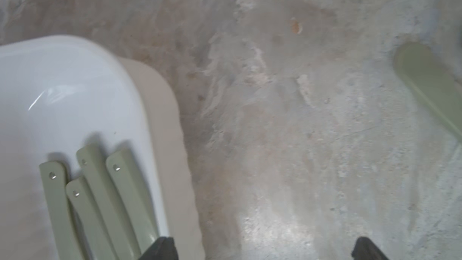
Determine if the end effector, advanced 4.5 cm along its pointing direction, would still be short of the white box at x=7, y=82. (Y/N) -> Y.
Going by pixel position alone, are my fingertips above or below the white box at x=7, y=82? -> Below.
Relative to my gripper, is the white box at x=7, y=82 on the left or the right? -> Left.
